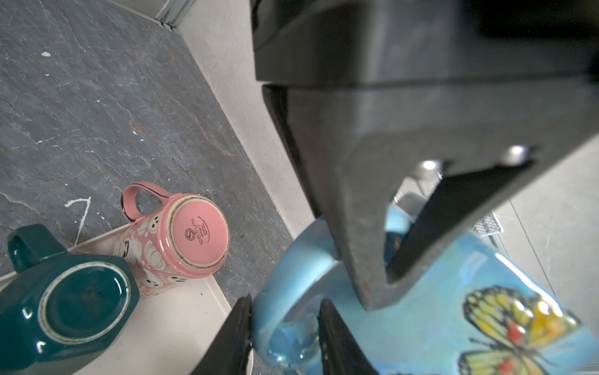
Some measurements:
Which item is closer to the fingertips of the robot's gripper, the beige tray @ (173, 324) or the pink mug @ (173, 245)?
The pink mug.

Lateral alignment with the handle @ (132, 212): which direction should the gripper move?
Left.

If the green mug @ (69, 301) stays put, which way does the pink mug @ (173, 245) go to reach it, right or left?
Left.

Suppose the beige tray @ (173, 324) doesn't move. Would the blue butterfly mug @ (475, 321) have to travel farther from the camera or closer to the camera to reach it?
Farther.

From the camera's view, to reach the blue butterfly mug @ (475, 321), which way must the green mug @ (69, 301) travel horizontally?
Right.

